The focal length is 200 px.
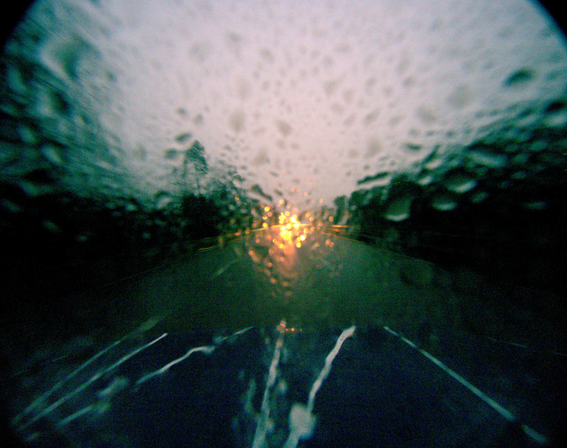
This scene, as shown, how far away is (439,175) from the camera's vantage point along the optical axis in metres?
35.1

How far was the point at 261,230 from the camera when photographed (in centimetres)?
4610

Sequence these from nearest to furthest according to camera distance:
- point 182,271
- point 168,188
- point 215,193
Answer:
point 182,271, point 168,188, point 215,193

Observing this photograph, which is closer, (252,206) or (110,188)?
(110,188)

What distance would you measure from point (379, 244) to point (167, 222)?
2144 cm

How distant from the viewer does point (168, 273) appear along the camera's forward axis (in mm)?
7757

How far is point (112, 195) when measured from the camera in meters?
14.0

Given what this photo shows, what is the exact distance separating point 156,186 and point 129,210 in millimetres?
11221

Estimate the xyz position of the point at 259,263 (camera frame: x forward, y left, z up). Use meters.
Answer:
(8.39, 1.04, -1.57)

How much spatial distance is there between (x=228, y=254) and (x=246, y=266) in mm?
3894

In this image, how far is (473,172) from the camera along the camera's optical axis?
85.5ft

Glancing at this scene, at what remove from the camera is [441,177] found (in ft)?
120

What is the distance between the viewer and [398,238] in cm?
1087

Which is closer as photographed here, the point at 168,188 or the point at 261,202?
the point at 168,188

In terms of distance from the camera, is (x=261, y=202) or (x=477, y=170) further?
(x=261, y=202)

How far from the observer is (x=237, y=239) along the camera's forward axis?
23993mm

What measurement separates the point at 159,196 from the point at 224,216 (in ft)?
45.7

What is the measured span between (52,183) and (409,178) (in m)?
50.1

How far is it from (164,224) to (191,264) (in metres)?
16.7

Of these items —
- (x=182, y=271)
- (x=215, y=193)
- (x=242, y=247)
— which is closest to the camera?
(x=182, y=271)

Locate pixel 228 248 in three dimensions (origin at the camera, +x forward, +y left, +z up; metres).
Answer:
(14.94, 4.24, -1.68)

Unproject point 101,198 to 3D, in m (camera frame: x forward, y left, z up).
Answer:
(12.99, 11.93, 1.79)

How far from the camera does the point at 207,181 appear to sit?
122ft
